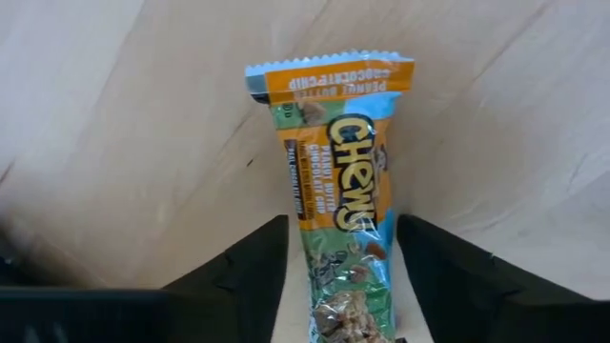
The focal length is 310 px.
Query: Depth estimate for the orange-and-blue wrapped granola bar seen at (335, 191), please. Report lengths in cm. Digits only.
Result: 8.6
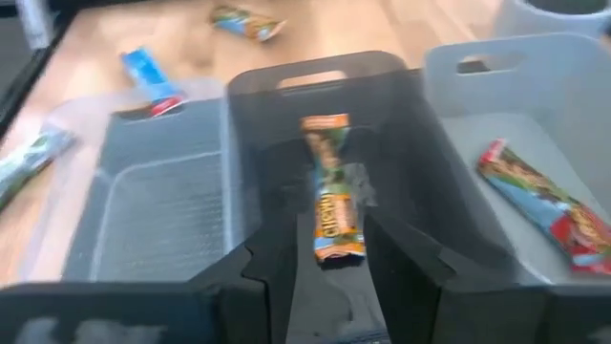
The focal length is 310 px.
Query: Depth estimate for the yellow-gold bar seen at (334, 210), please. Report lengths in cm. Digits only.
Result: 22.9
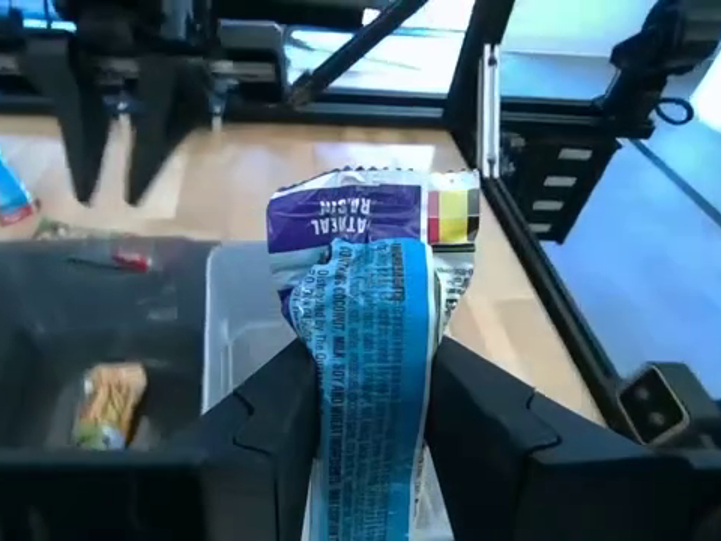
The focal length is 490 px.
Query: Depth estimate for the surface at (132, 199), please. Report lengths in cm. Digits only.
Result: 28.8
